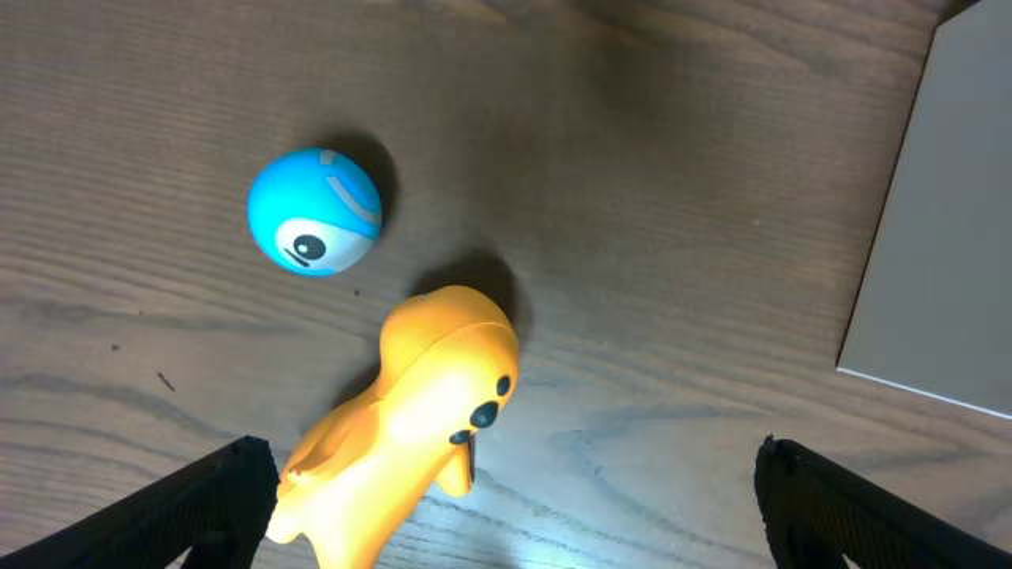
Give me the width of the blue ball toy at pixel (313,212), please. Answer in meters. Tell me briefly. Around 0.055 metres across.
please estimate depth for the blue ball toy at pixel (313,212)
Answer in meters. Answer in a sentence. The blue ball toy at pixel (313,212) sits about 0.216 metres away.
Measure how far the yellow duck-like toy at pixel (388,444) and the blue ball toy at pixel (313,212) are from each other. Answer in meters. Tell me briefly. Approximately 0.101 metres.
